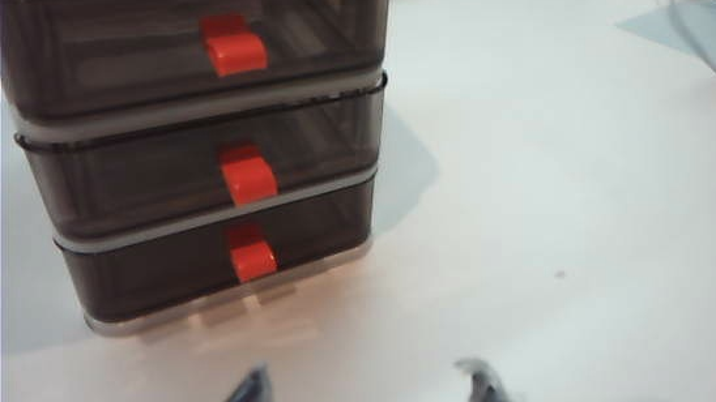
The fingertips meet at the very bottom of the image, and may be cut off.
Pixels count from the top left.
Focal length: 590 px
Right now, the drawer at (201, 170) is 16 cm from the gripper tips.
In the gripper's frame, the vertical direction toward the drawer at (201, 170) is down.
